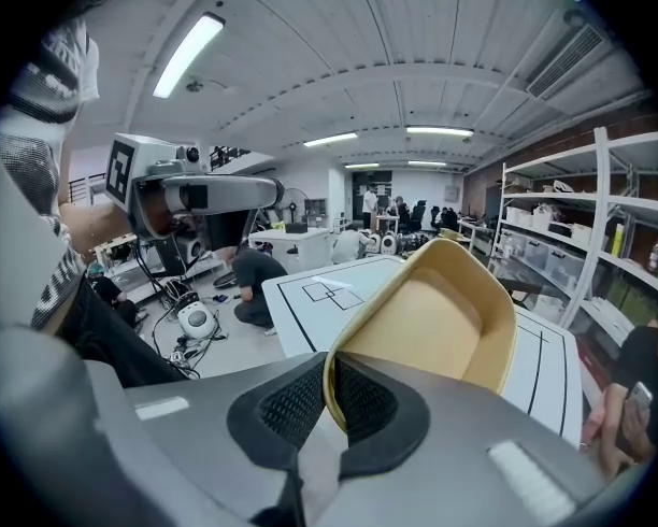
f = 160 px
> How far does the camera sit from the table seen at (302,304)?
roughly 42.0cm
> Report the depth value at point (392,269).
roughly 62.2cm
